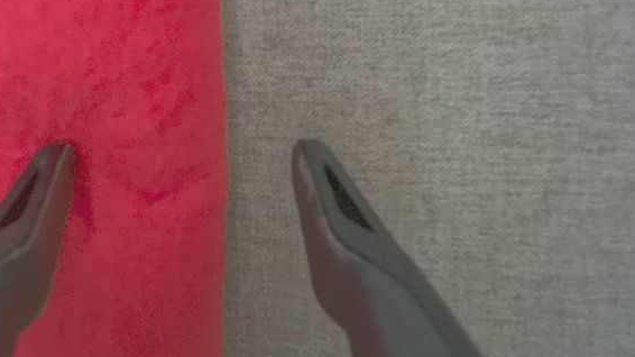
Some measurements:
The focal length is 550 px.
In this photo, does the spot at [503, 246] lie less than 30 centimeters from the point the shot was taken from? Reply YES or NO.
YES
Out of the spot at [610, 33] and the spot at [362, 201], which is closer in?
the spot at [362, 201]
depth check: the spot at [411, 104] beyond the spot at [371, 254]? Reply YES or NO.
YES
